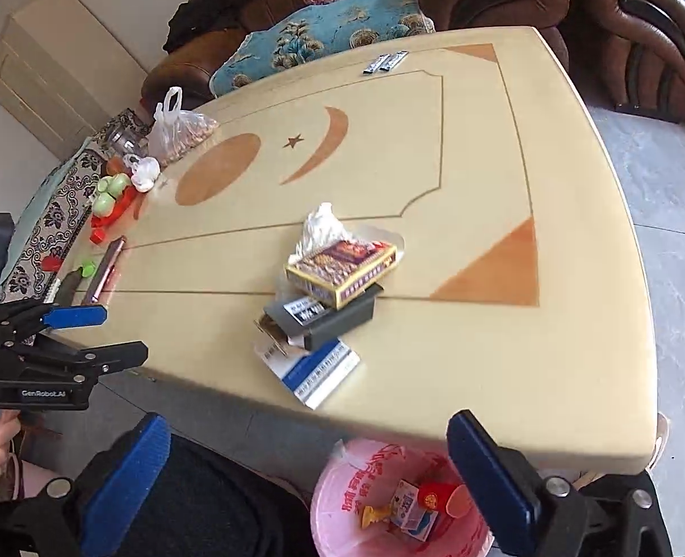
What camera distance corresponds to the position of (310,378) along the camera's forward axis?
0.281 m

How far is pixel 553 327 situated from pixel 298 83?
2.331 feet

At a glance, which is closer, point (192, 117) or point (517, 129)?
point (517, 129)

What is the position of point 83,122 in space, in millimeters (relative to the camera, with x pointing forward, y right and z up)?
(2075, -2057, 1374)

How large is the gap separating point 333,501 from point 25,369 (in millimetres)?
452

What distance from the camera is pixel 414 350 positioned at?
28.7cm

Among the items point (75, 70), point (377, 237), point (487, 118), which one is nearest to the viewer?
point (377, 237)

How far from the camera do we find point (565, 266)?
26.9 centimetres

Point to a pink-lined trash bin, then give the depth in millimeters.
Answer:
[357, 552], 412 millimeters

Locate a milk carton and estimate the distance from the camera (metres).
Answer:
(405, 507), 0.526 metres

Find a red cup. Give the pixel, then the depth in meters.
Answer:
[442,501], 0.474 meters

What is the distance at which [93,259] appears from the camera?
2.255 ft

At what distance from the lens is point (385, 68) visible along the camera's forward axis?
575 millimetres

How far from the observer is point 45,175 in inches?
97.04

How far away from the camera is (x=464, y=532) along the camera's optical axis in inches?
16.69

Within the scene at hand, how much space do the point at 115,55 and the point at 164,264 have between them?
2717mm

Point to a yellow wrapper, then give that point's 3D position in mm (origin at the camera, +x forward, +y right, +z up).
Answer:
(371, 515), at (487, 59, -393)

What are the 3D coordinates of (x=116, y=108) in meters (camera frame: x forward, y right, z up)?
(2.040, -1.678, 1.376)

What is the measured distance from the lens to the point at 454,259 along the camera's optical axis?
1.043ft

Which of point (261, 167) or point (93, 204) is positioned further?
point (93, 204)

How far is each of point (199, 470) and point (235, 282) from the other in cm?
25.7
